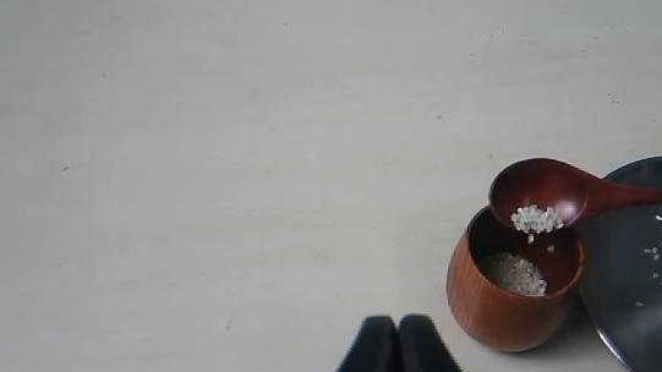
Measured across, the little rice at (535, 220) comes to 1.7 cm.
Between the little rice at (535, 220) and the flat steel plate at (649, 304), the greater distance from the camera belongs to the flat steel plate.
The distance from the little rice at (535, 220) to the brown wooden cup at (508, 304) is 5.0 cm.
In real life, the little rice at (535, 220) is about 2.7 cm long.
